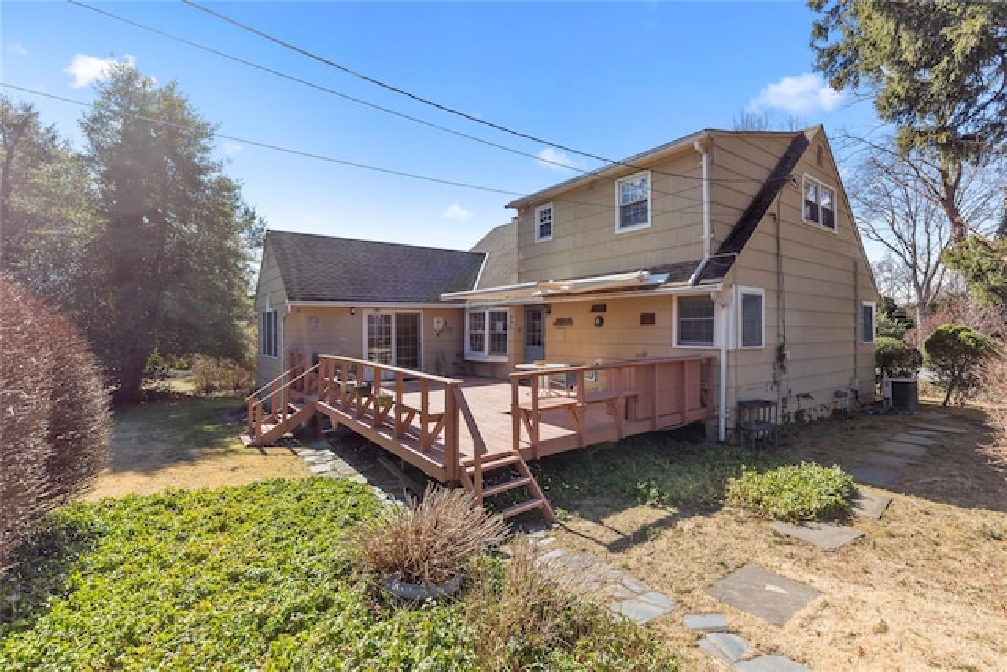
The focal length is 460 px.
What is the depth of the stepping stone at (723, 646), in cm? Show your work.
Opposite edges: (704, 635), (745, 655)
Real size ≈ 31.3 cm
Size in pixels = √((745 - 704)² + (655 - 635)²) = 46 px
Depth = focal length · real size / size in pixels = 460 · 31.3 / 46 = 313.0 cm
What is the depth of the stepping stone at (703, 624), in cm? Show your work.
Opposite edges: (684, 623), (727, 623)
Real size ≈ 32.2 cm
Size in pixels = 727 - 684 = 43 px
Depth = focal length · real size / size in pixels = 460 · 32.2 / 43 = 344.5 cm
